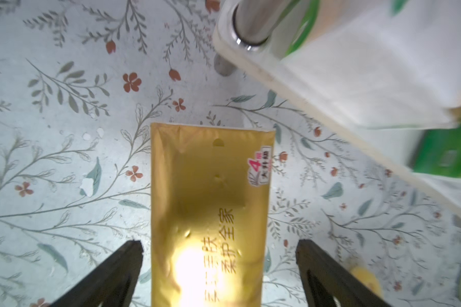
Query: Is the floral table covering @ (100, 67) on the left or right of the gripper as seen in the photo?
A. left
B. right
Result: A.
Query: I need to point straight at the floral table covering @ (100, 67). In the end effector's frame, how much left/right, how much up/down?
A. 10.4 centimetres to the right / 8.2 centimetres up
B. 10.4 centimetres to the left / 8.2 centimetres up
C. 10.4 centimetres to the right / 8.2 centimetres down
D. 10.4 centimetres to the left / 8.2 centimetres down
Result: B.
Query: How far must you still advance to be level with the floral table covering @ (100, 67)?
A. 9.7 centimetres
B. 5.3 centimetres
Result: A.
